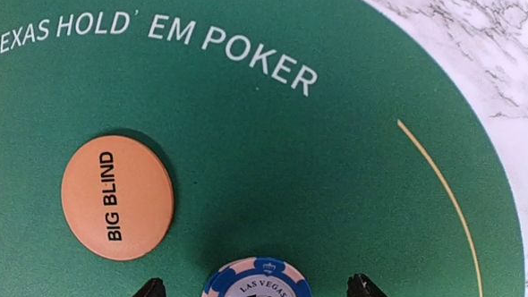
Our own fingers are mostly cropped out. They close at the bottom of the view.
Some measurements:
(1) left shift needed to align gripper with the orange button at column 117, row 203?
Solution: yes
(2) Quick check: fingertips to the orange button at column 117, row 203, along the approach axis, how far? (in meters) Reply in plain English.
Solution: Moving straight along its axis, the tool tip reaches the level of the orange button at column 117, row 203 after 0.026 m.
(3) In the wrist image, what vertical offset does the orange button at column 117, row 203 have from the end effector's pointing axis? (in meters) Reply in plain English.
Solution: Looking through the wrist camera, the vertical separation between the gripper's forward line and the orange button at column 117, row 203 is 0.018 m up.
